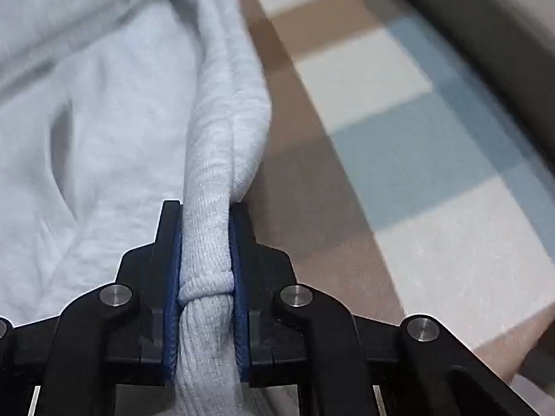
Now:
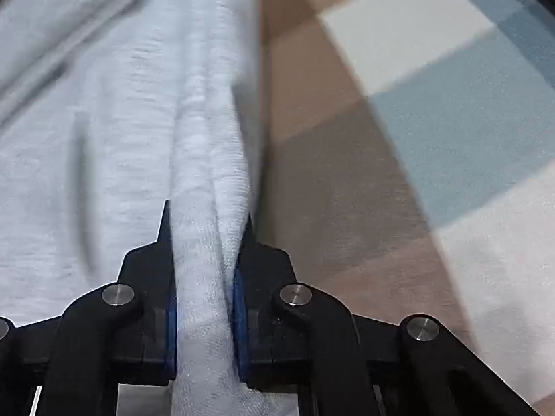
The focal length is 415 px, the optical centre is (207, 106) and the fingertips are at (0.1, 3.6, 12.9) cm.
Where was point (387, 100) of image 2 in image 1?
[343, 134]
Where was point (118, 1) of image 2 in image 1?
[109, 14]
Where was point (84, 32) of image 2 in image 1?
[73, 36]
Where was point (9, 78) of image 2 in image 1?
out of view
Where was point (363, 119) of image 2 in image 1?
[322, 147]
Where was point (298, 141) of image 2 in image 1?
[270, 159]
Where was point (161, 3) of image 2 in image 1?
[151, 22]
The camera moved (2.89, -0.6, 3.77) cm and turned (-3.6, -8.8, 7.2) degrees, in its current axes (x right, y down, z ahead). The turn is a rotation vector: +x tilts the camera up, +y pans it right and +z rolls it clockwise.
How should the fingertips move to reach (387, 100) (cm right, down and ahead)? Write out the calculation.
Match in image 1: (343, 134)
Lens distortion: too large to triangulate
Depth by eye ≈ 15.5 cm
Right of the camera ≈ 7.2 cm
Down from the camera ≈ -0.3 cm
From the fingertips = (right, down, depth) - fingertips = (7.2, -0.3, 15.5) - (0.1, 3.6, 12.9) = (7.1, -3.9, 2.6) cm
Between the fingers? no
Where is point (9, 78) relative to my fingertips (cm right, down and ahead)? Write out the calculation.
Match in image 1: out of view, so can't triangulate
Depth by eye ≈ 30.2 cm
Right of the camera ≈ -15.7 cm
Down from the camera ≈ -2.3 cm
From the fingertips = (right, down, depth) - fingertips = (-15.7, -2.3, 30.2) - (0.1, 3.6, 12.9) = (-15.8, -5.9, 17.3) cm
Between the fingers? no
